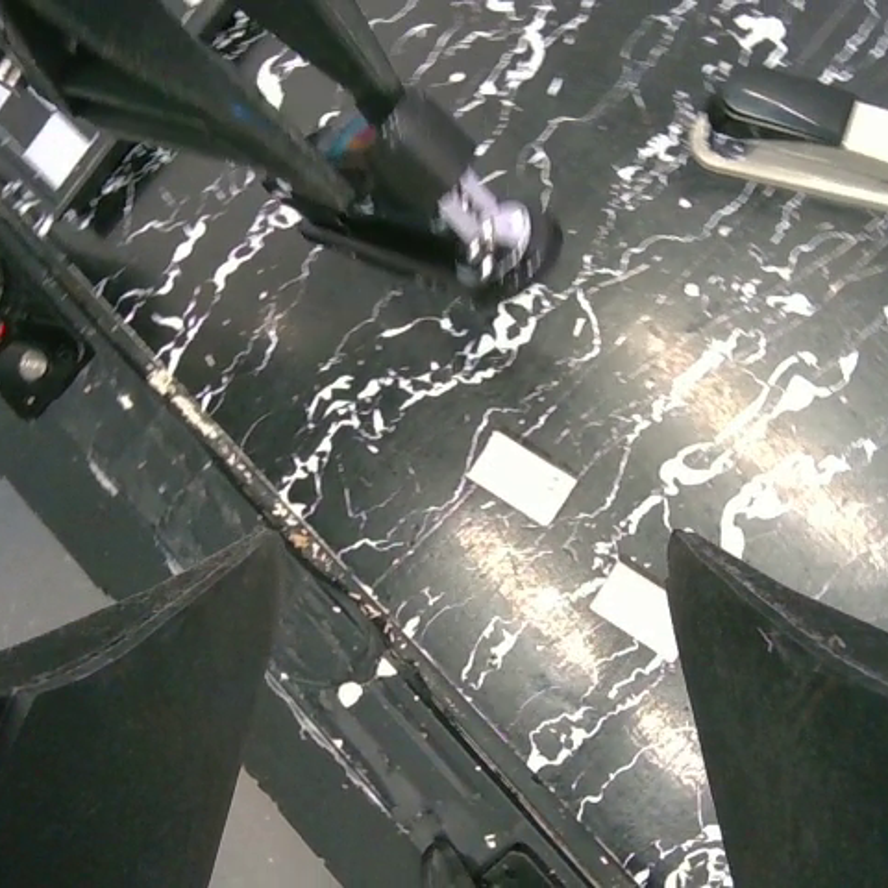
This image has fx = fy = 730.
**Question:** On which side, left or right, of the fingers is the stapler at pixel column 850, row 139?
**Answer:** The answer is right.

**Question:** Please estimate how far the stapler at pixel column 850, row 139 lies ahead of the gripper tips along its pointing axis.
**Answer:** Roughly 25.0 cm ahead of the tips.

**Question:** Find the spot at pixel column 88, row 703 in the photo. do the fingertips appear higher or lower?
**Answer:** The fingertips are higher in the photo.

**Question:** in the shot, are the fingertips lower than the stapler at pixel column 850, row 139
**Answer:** Yes.

